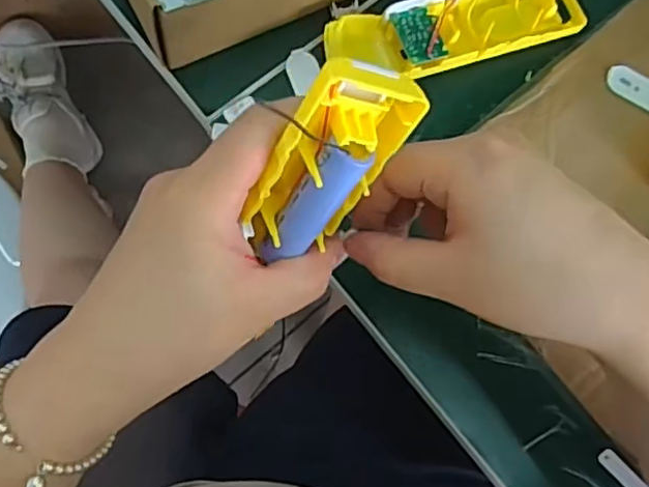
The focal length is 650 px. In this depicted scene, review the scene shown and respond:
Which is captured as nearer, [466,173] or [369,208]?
[466,173]

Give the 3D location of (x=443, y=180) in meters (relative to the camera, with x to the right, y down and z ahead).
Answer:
(0.046, -0.024, 0.254)

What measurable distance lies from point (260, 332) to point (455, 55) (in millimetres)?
223

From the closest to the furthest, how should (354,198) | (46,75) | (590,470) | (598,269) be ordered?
(598,269) → (354,198) → (590,470) → (46,75)

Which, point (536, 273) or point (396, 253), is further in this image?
point (396, 253)

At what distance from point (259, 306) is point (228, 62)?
0.20 meters

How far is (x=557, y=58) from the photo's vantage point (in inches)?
16.77

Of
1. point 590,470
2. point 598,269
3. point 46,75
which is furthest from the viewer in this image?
point 46,75

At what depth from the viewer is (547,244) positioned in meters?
0.24

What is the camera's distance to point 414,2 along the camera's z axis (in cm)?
39.7

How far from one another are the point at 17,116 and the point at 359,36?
733mm

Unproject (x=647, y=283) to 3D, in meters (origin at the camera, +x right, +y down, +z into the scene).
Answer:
(0.120, 0.015, 0.243)

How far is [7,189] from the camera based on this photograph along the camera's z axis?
993 mm

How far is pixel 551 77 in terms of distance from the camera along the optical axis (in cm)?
42.0

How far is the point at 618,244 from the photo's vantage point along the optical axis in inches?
9.65

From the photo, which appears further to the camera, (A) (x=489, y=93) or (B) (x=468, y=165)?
(A) (x=489, y=93)

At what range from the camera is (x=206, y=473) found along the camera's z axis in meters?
0.47

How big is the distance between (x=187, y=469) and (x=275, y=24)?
0.31m

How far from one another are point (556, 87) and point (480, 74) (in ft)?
0.16

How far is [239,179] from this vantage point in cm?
24.0

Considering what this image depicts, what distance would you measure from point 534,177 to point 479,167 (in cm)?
2.0

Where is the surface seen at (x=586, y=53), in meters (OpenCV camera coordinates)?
(0.170, -0.123, 0.426)

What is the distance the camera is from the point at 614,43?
42.9 centimetres
